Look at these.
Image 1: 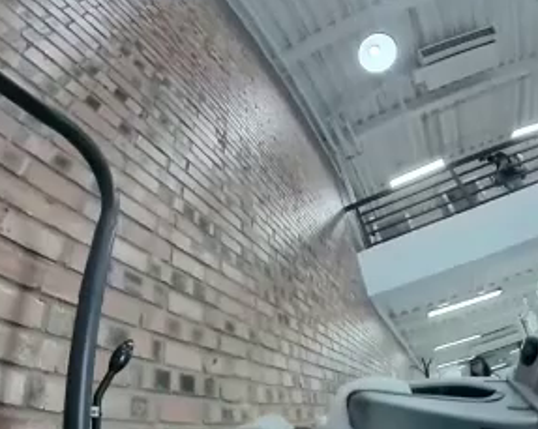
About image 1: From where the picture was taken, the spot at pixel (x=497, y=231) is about 9 ft away.
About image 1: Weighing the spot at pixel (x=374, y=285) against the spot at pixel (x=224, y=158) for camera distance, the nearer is the spot at pixel (x=224, y=158).
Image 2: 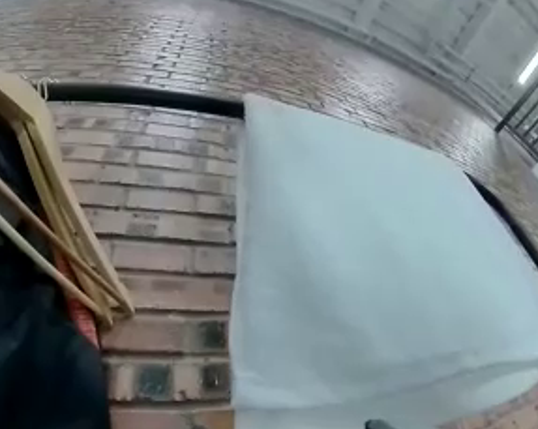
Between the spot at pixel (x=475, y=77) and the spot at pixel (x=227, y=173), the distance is 20 ft.
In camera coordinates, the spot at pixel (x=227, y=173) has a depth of 2 ft.
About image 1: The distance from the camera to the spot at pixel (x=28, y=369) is 1 ft.
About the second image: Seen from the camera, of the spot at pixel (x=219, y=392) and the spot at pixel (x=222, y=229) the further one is the spot at pixel (x=222, y=229).
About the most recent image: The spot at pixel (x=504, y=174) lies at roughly 5 ft from the camera.
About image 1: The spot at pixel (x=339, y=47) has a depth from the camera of 14 ft.
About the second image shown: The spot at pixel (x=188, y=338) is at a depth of 1 ft.
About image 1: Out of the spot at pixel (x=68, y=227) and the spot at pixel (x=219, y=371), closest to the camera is the spot at pixel (x=68, y=227).
